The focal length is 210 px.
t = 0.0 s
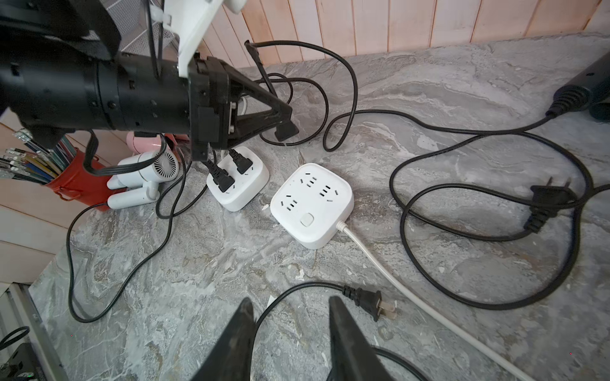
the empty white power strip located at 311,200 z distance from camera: 0.290 m
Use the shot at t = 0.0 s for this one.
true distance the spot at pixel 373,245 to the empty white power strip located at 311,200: 0.092 m
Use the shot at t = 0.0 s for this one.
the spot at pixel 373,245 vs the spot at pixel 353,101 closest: The spot at pixel 373,245
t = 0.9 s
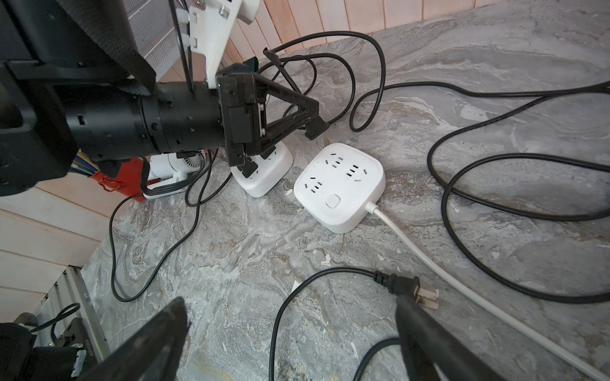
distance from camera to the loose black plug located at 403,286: 0.192 m
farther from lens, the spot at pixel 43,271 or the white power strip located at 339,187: The spot at pixel 43,271
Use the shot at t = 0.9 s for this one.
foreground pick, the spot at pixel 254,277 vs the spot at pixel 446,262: The spot at pixel 446,262
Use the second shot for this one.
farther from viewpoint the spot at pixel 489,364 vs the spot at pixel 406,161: The spot at pixel 406,161
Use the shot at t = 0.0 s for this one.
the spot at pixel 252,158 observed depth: 0.377 m
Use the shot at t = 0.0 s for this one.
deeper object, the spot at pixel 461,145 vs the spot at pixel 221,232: The spot at pixel 221,232
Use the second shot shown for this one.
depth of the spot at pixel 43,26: 0.121 m
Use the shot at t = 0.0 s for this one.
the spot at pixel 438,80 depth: 0.355 m
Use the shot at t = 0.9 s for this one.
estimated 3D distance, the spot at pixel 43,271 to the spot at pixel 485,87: 0.973 m
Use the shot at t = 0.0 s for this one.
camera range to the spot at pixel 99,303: 0.376 m
